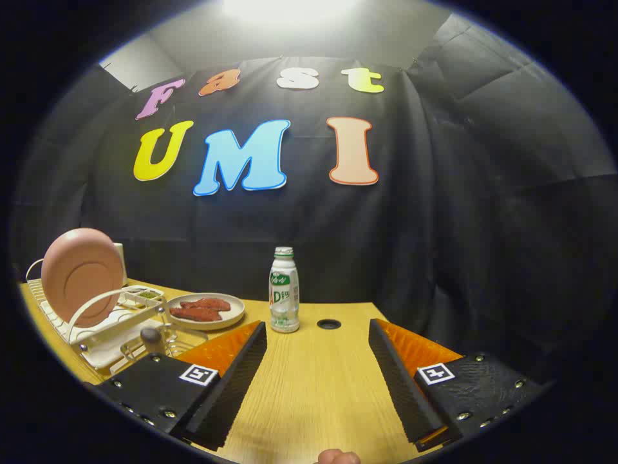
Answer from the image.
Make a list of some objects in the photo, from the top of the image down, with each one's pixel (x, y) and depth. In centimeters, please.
1. blue letter: [224, 154], 60.7 cm
2. orange letter: [353, 167], 61.6 cm
3. white green bottle: [284, 283], 37.5 cm
4. white plate: [237, 312], 45.4 cm

